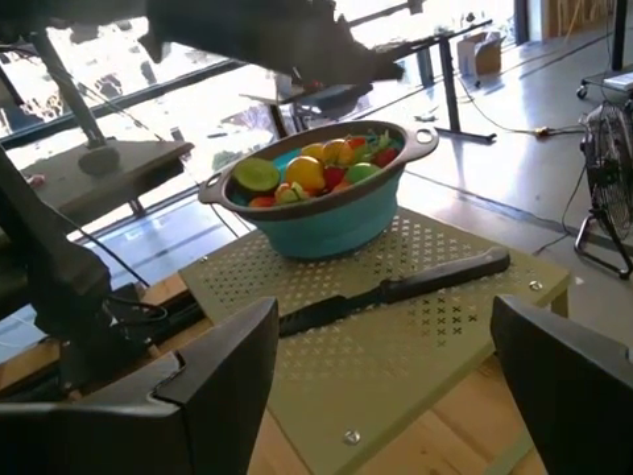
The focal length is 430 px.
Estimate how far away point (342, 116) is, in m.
3.143
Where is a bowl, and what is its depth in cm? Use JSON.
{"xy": [319, 228], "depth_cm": 37.1}
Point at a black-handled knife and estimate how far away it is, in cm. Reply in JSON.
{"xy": [451, 275], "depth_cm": 33.6}
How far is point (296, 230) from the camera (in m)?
0.373
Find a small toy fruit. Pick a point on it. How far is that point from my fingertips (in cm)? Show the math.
Where the fingertips would meet: at (394, 310), depth: about 10.9 cm
Small toy fruit: at (305, 170), depth: about 41.4 cm
Ahead = object depth - fingertip depth = 41.4 - 10.9 = 30.5 cm
Right of the fingertips: about -5.6 cm
Down from the fingertips: about -8.3 cm
Straight-line distance = sqrt(ahead^2 + right^2 + down^2) = sqrt(30.5^2 + (-5.6)^2 + (-8.3)^2) = 32.1 cm
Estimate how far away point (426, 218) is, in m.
0.431
